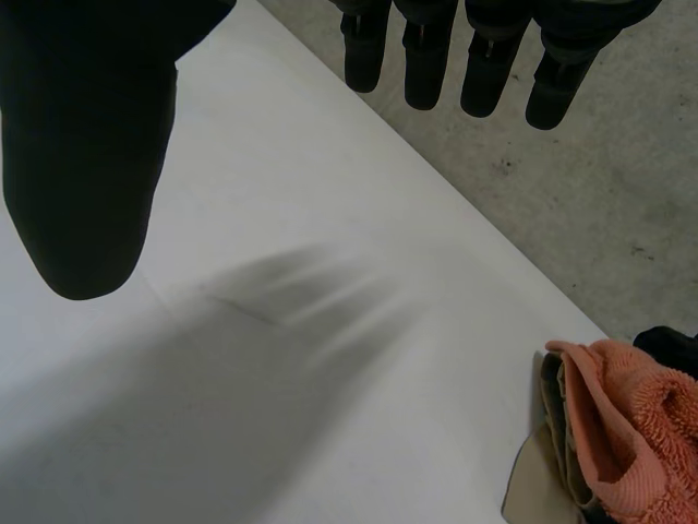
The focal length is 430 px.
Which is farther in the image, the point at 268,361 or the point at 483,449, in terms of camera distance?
the point at 483,449

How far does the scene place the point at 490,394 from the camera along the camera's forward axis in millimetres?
298

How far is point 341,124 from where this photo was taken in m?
0.529

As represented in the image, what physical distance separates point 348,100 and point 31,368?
584mm

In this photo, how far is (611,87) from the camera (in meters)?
0.538

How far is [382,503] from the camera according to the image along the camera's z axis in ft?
0.607

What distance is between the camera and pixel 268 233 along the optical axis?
0.276 m

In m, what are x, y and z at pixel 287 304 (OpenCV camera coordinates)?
(-0.032, 0.025, 0.240)

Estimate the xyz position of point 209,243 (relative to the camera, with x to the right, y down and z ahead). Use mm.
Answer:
(-74, -8, 237)

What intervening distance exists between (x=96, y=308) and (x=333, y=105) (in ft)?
1.533

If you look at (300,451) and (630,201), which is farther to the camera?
(630,201)

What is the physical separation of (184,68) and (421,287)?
28.0cm

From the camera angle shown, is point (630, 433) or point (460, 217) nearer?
point (630, 433)

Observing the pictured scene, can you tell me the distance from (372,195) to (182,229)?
0.229 metres

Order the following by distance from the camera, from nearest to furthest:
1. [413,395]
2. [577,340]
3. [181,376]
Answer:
1. [181,376]
2. [413,395]
3. [577,340]

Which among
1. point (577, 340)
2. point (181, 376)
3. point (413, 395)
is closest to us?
point (181, 376)

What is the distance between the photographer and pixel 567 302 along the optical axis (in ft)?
1.927

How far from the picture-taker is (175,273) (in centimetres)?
20.7

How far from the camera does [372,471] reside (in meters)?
0.194

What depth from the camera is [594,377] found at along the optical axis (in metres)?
0.265

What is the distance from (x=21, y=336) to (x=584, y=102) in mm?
633

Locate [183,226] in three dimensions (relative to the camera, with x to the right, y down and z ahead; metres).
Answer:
(-0.088, -0.017, 0.234)

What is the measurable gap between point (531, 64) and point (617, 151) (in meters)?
0.161
